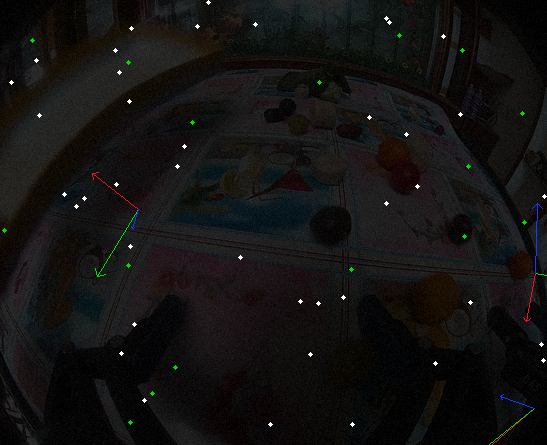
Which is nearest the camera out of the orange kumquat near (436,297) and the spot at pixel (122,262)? Out of the orange kumquat near (436,297) and the spot at pixel (122,262), closest to the camera is the orange kumquat near (436,297).
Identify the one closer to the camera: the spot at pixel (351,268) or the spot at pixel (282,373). In this photo, of the spot at pixel (351,268) and the spot at pixel (282,373), the one closer to the camera is the spot at pixel (282,373).
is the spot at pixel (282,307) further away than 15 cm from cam no
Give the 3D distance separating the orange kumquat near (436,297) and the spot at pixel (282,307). The vector from the orange kumquat near (436,297) to the spot at pixel (282,307) has a length of 9.1 cm.
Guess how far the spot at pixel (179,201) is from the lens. Looking through the camera, the spot at pixel (179,201) is about 15.9 cm away.
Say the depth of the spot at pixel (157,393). The z-distance from the camera to the spot at pixel (157,393) is 7.8 cm.
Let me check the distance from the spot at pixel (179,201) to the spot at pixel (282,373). A string stretched from the spot at pixel (179,201) to the spot at pixel (282,373) would measure 14.4 cm.
